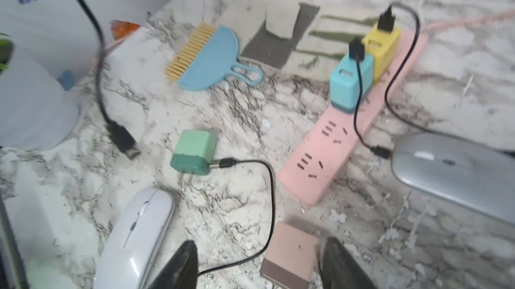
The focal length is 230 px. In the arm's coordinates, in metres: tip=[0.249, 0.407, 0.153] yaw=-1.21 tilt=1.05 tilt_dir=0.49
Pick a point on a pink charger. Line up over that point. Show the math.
Pink charger: at (290, 256)
Where the gripper would land: (286, 268)
Gap right in the image ≈ 0.003 m
Gap up in the image ≈ 0.008 m
Image right, in the arm's axes = (cos(yaw), sin(yaw)) = (cos(-1.21), sin(-1.21)) = (0.353, -0.936)
Image up, in the arm's axes = (-sin(yaw), cos(yaw)) = (0.936, 0.353)
Move = gap right × image right + gap up × image up = 0.003 × (0.353, -0.936) + 0.008 × (0.936, 0.353) = (0.009, 0.000) m
Target = tip + move = (0.249, 0.407) + (0.009, 0.000) = (0.258, 0.407) m
Length of the move = √(0.009² + 0.000²) = 0.009 m
Lined up before moving (within 0.02 m)? 0.009 < 0.02, so yes
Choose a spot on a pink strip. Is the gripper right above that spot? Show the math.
Pink strip: at (326, 160)
Where the gripper would land: (286, 268)
Gap right in the image ≈ 0.045 m
Gap up in the image ≈ 0.086 m
Image right, in the arm's axes = (cos(yaw), sin(yaw)) = (cos(-1.21), sin(-1.21)) = (0.353, -0.936)
Image up, in the arm's axes = (-sin(yaw), cos(yaw)) = (0.936, 0.353)
Move = gap right × image right + gap up × image up = 0.045 × (0.353, -0.936) + 0.086 × (0.936, 0.353) = (0.096, -0.012) m
Target = tip + move = (0.249, 0.407) + (0.096, -0.012) = (0.345, 0.395) m
Length of the move = √(0.096² + (-0.012)²) = 0.097 m
Lined up (within 0.02 m)? 0.097 ≥ 0.02, so no
